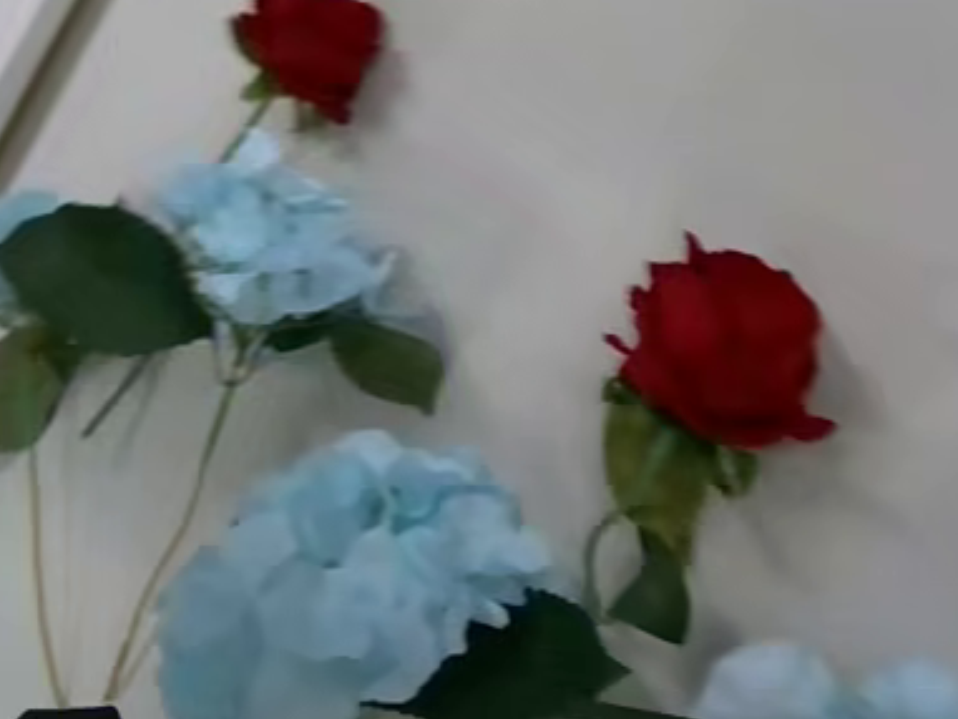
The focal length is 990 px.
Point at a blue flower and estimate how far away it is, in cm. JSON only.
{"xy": [323, 587], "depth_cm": 35.7}
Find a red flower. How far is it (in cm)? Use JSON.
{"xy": [725, 348], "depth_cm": 33.6}
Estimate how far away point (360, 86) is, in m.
0.572
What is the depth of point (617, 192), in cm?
45.4
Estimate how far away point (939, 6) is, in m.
0.397
